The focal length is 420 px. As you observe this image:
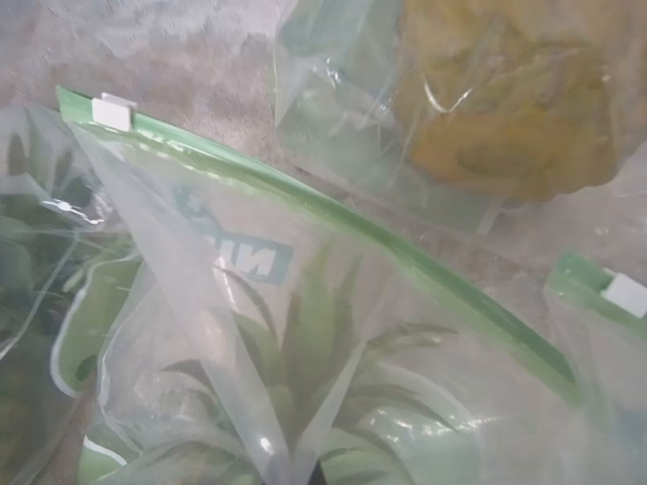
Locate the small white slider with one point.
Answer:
[114, 110]

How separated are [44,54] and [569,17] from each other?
339 mm

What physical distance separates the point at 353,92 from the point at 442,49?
0.035 metres

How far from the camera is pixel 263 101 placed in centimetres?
27.0

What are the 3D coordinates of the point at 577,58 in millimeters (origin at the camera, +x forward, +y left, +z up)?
(141, -82, 56)

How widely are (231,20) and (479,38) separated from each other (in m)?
0.193

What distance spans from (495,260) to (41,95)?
329 millimetres

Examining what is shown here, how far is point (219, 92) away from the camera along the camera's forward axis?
0.275 m

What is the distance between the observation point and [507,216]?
24.2 centimetres

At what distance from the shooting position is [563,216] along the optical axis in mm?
240

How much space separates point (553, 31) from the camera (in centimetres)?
14.0

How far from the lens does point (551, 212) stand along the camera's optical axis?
0.241 metres

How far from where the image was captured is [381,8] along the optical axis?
0.161m

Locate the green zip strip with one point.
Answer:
(303,195)

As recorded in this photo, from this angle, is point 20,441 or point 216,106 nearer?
point 20,441

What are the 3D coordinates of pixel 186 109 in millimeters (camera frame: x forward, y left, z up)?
(276, 95, 84)

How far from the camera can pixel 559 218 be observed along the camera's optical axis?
0.240m

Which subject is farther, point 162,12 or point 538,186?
point 162,12
